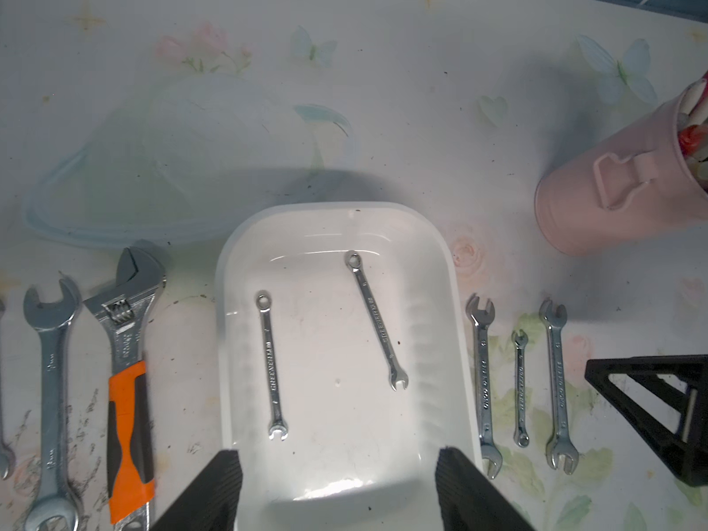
> How far does the hand need to go straight ahead to be even with the adjustable wrench @ x=121, y=305 (cm)? Tell me briefly.
The adjustable wrench @ x=121, y=305: 13.0cm.
> quick check: the larger wrench @ x=398, y=377 left or right of the tool tip
Tell me briefly.
The larger wrench @ x=398, y=377? right.
> By how much should the gripper move forward to bring its tips level with the small wrench @ x=560, y=448 (cm)? Tell me briefly.
Roughly 11.9cm ahead of the tips.
> To grab the adjustable wrench @ x=121, y=305, do I steer left or right? Tell me briefly.
Left for the adjustable wrench @ x=121, y=305.
> To grab the small wrench @ x=560, y=448, do I steer left or right? Answer in a sentence.
I'd say right.
